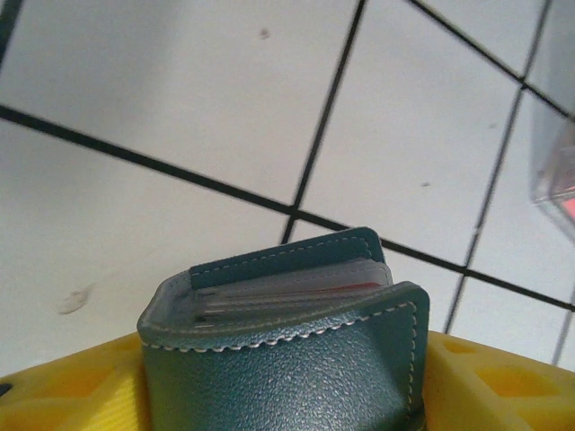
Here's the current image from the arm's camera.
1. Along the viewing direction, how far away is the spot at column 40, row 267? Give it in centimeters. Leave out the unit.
10.5
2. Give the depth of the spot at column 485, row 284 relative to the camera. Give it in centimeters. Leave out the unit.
18.4
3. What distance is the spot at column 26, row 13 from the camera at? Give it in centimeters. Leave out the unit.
9.7
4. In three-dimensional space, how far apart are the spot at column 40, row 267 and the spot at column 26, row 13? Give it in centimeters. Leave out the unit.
7.2
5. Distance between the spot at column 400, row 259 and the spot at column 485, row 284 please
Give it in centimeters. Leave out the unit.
6.1
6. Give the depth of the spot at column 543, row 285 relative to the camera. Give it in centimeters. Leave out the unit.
20.4
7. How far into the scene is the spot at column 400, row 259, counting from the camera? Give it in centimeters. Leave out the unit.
15.9
